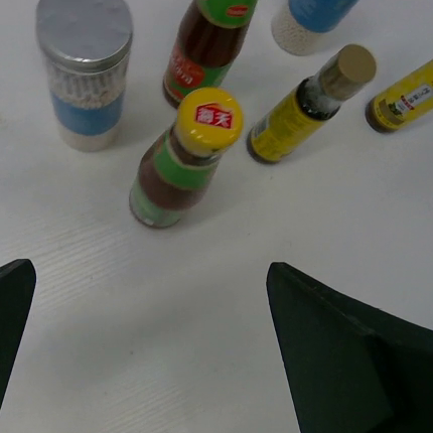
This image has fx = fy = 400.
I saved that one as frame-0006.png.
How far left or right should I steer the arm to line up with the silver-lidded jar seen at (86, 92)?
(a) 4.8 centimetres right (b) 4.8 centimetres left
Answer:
b
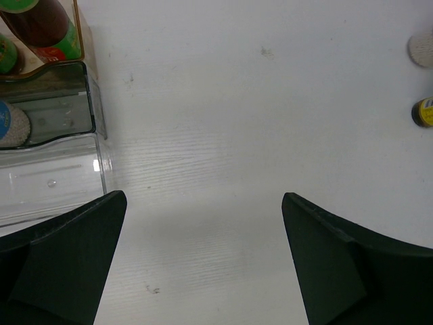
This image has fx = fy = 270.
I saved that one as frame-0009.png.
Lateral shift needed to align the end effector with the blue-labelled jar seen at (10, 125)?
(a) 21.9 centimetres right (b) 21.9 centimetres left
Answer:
b
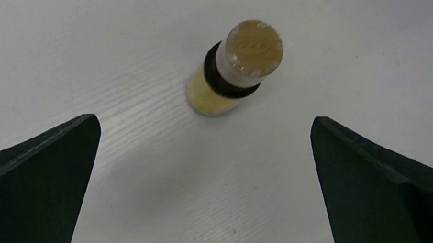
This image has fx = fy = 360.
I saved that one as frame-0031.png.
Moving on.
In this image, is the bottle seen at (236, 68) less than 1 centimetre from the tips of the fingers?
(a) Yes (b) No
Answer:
b
